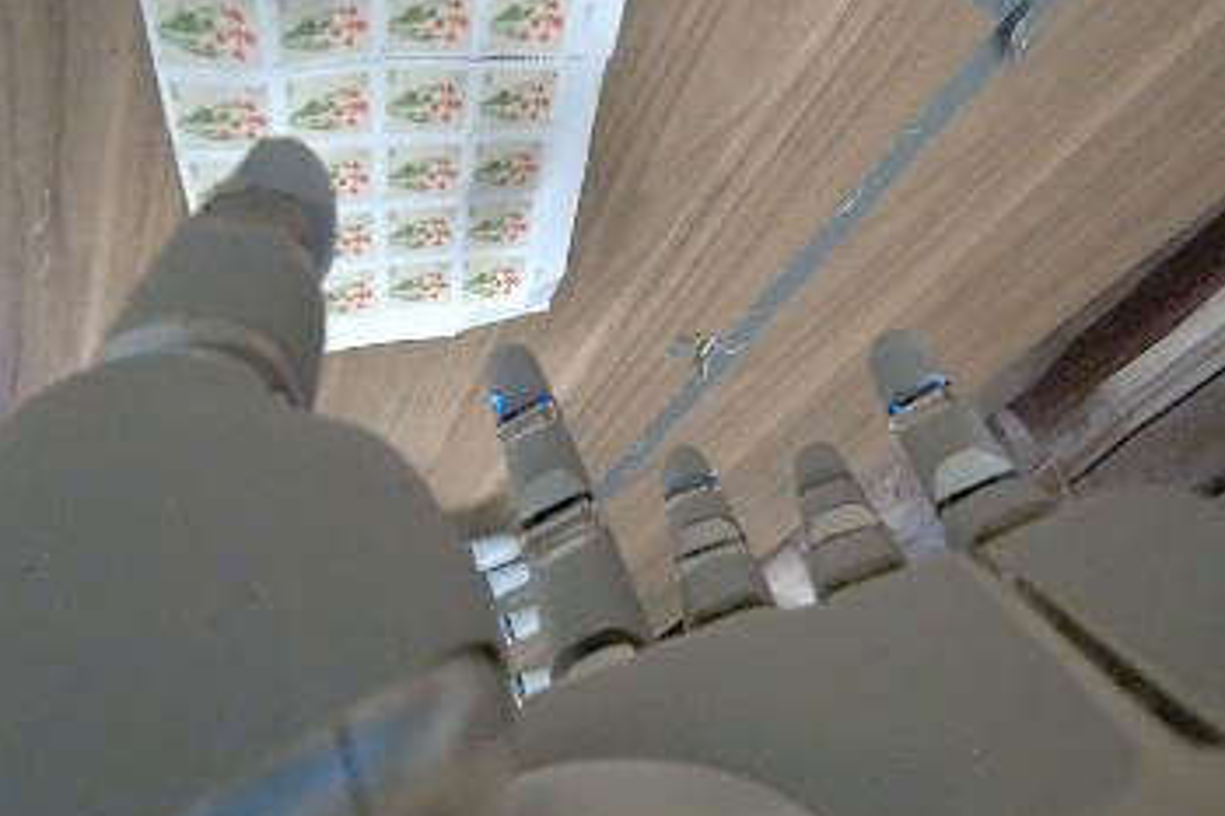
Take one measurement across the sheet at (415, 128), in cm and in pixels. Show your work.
Physical size ≈ 10.7 cm
Edges: (168, 119), (588, 135)
Size in the image = √((588 − 168)² + (135 − 119)²) = 420 px
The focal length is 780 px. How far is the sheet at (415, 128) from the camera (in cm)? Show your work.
Depth = focal length × physical size ÷ size in the image = 780 × 10.7 ÷ 420 = 19.9 cm
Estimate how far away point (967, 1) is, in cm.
24.1
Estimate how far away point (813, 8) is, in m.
0.222
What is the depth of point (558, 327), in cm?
30.0
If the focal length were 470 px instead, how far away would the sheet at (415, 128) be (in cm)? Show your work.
Depth = focal length × physical size ÷ size in the image = 470 × 10.7 ÷ 420 = 12.0 cm
